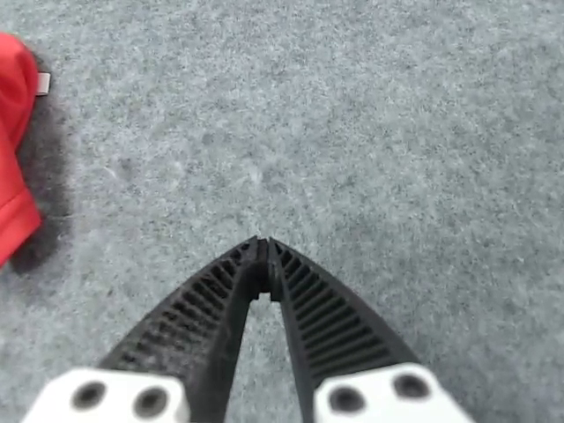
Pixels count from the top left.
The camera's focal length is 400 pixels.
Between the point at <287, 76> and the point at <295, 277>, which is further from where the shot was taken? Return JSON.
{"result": "point at <287, 76>"}
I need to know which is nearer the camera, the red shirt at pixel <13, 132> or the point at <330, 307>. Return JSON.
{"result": "point at <330, 307>"}
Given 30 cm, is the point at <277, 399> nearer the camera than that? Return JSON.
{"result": true}
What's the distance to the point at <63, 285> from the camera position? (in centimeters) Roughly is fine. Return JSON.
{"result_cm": 19}
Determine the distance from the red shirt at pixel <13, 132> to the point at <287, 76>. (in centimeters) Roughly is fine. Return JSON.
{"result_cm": 15}
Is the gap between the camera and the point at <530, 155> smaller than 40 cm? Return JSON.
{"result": true}
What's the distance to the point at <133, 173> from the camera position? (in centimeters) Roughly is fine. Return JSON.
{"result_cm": 21}
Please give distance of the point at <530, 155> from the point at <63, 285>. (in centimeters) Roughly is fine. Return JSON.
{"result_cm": 23}
